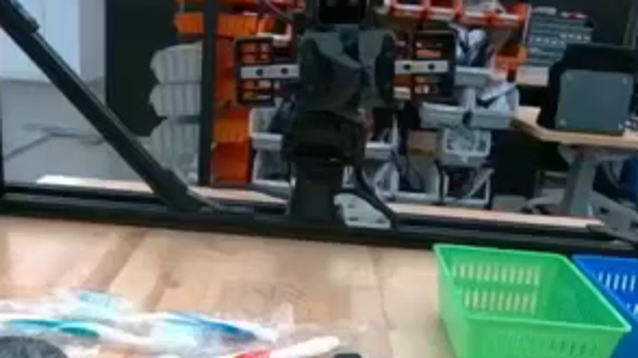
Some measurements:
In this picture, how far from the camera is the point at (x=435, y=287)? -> 65.3 cm
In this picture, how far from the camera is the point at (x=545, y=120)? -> 228.1 cm
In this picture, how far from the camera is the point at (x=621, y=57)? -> 219.1 cm
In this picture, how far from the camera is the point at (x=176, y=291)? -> 58.7 cm
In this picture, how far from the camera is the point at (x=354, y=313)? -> 57.7 cm
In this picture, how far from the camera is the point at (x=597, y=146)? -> 224.9 cm
